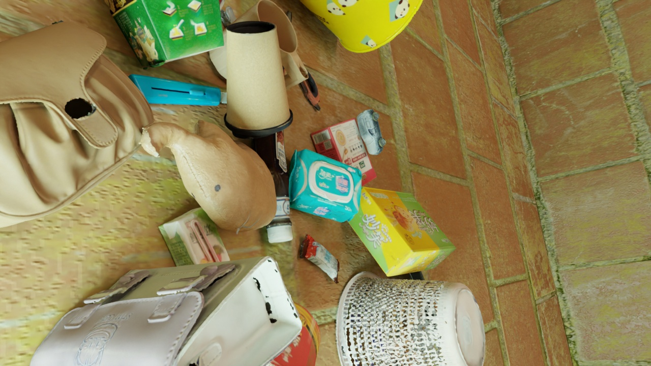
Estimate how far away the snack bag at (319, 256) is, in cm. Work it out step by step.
Edge pixels: (301, 243), (338, 270)
Physical size ~ 7.6 cm
Apparent size = sqrt((338 - 301)**2 + (270 - 243)**2) = 46 px
Focal length ~ 470 px
Depth = focal length * physical size / apparent size = 470 * 7.6 / 46 = 77.7 cm
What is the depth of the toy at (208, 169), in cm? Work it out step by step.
Edge pixels: (159, 122), (262, 227)
Physical size ~ 17.3 cm
Apparent size = sqrt((262 - 159)**2 + (227 - 122)**2) = 147 px
Depth = focal length * physical size / apparent size = 470 * 17.3 / 147 = 55.3 cm
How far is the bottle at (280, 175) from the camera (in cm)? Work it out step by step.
Edge pixels: (267, 135), (280, 243)
Physical size ~ 16.0 cm
Apparent size = sqrt((280 - 267)**2 + (243 - 135)**2) = 109 px
Depth = focal length * physical size / apparent size = 470 * 16.0 / 109 = 69.0 cm
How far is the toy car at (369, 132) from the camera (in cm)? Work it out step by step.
Edge pixels: (366, 110), (376, 155)
Physical size ~ 8.9 cm
Apparent size = sqrt((376 - 366)**2 + (155 - 110)**2) = 46 px
Depth = focal length * physical size / apparent size = 470 * 8.9 / 46 = 90.9 cm
